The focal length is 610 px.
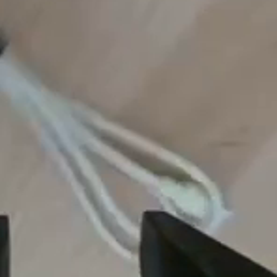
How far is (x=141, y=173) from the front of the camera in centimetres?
20.8

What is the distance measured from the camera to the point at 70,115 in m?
0.195

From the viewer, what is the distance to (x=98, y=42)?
0.625 ft

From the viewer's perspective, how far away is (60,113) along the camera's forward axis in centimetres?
19.3

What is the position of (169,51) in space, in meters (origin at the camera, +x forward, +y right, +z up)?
(0.198, 0.009, 0.028)

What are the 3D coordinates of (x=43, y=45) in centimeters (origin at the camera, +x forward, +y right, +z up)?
(18.6, -3.0, 2.9)

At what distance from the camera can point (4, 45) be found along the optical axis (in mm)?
182

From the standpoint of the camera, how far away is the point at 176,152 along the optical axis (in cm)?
21.0

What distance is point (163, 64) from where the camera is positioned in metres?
0.199

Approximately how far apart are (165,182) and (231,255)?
0.399ft

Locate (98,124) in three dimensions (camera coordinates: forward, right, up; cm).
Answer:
(19.8, -1.4, 0.5)

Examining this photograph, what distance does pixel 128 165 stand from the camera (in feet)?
0.674

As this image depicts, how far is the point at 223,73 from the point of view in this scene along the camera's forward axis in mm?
206
